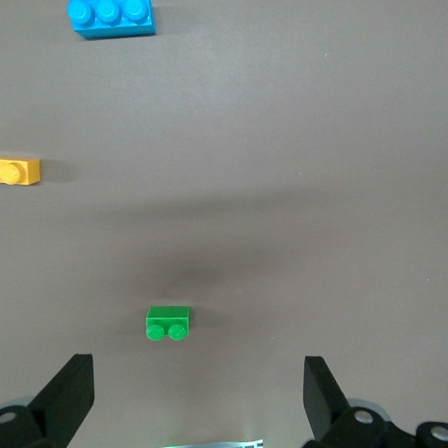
Query: Estimate how much forward motion is left before the fingertips come level with the yellow block at (3, 170). [cm]
Result: 29.7 cm
Query: Describe the move, relative to the hand, that would put the fingertips at the blue brick at (96, 19). [cm]
Result: 13.9 cm left, 28.5 cm up, 28.4 cm forward
Query: What's the approach distance from the fingertips to the small green two-stud brick at (165, 321), in cm?
Result: 37.2 cm
Query: What two moves in the plane normal to the approach direction would put the TCP in line with the yellow block at (3, 170), in cm?
Result: 26.7 cm left, 10.9 cm up
Query: The small green two-stud brick at (165, 321), relative to the gripper: left side or right side?
Result: Left
